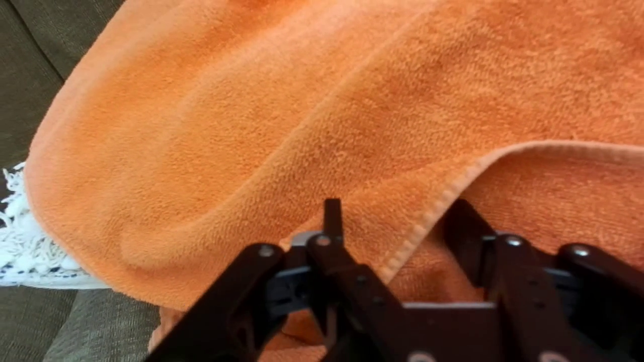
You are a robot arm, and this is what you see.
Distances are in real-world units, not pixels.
distance between the spot at (173, 202) and the spot at (433, 114) = 0.149 m.
distance between the spot at (164, 264) and the spot at (152, 115) = 0.097 m.
distance between the spot at (310, 238) and the spot at (217, 287) = 0.038 m.
lens-to-spot at (217, 287) distance = 0.101 m.
